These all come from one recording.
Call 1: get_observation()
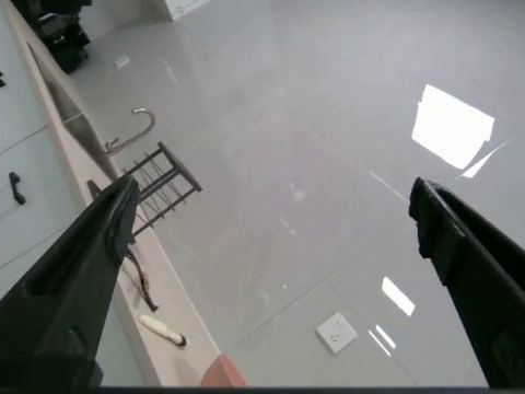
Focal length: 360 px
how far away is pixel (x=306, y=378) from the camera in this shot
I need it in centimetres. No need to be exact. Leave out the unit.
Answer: 99
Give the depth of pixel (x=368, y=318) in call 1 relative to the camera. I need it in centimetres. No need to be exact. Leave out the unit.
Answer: 105
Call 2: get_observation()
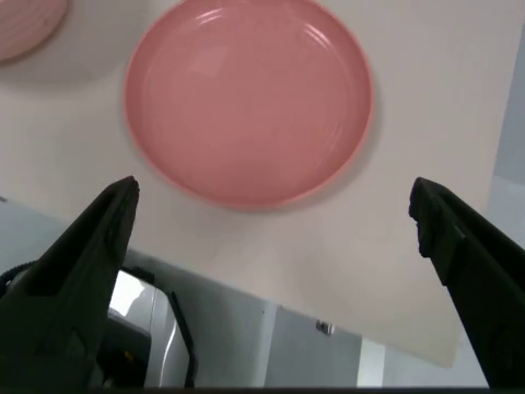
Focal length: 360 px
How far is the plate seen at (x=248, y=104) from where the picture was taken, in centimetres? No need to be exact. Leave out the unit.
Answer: 26
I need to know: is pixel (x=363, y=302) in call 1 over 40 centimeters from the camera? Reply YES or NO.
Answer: YES
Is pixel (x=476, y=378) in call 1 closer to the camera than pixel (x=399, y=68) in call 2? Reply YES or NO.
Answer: NO
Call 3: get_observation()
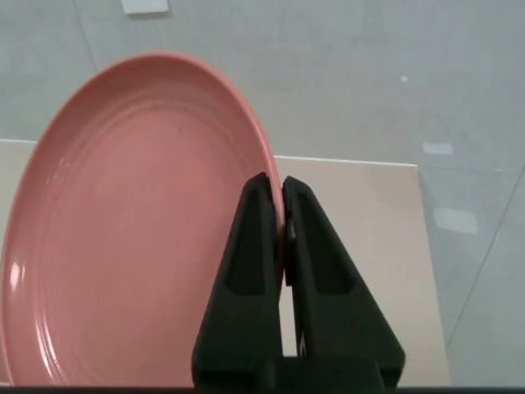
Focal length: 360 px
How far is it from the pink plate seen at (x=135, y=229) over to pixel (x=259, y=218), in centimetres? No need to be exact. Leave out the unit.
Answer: 9
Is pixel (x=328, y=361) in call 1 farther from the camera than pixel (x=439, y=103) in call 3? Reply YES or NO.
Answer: YES
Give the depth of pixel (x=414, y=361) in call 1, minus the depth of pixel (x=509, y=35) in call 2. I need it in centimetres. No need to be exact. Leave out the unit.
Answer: 69
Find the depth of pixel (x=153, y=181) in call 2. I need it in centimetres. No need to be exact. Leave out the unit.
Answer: 24
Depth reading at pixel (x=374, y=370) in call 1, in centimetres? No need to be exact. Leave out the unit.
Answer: 97
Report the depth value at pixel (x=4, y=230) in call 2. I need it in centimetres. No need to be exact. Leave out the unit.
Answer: 101
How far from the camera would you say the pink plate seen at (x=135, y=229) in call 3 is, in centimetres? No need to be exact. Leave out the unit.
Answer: 16
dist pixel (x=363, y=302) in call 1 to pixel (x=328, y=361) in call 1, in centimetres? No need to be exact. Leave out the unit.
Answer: 20
